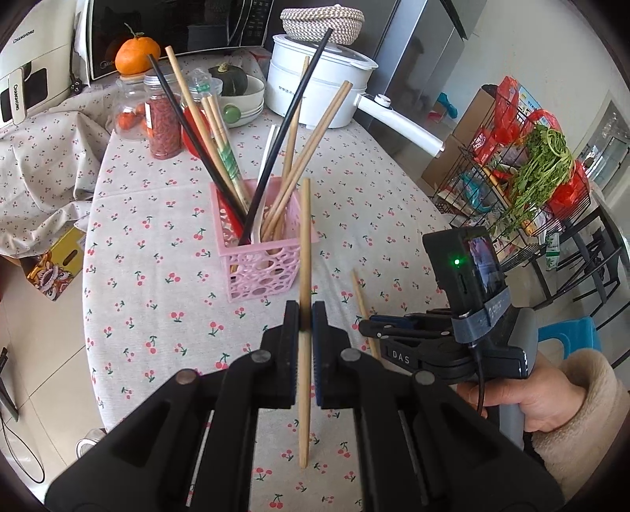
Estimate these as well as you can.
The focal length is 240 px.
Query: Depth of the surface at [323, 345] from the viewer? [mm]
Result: Somewhere near 83 mm.
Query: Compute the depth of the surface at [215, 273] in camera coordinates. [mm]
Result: Around 253 mm.
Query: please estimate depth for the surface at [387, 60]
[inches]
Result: About 18.6 in.
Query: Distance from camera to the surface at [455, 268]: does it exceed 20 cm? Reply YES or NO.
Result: NO.
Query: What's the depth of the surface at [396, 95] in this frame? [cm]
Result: Around 60.9 cm.
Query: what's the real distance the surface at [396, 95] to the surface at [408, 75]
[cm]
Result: Straight line: 8.5 cm.
